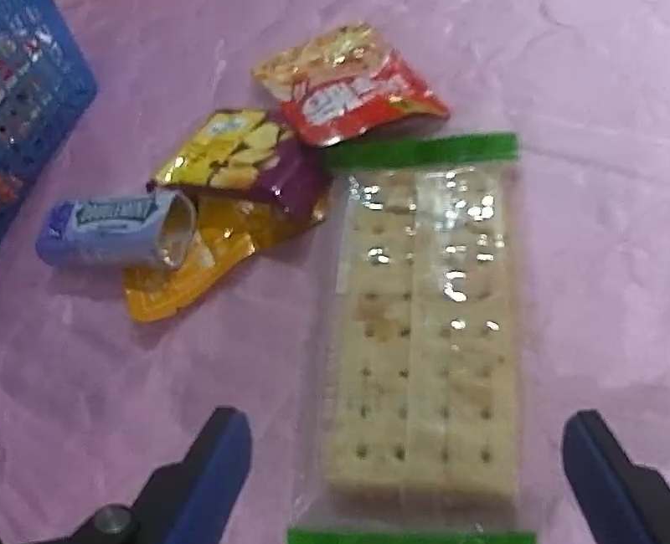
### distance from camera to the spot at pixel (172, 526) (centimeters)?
Approx. 7.4 cm

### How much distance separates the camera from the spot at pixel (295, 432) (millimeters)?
Approx. 150 mm

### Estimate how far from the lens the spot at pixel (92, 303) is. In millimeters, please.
Approx. 200 mm

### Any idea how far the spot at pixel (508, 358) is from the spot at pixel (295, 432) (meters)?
Approx. 0.067 m

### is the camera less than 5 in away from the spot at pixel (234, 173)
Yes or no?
No

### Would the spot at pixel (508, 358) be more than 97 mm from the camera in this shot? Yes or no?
Yes

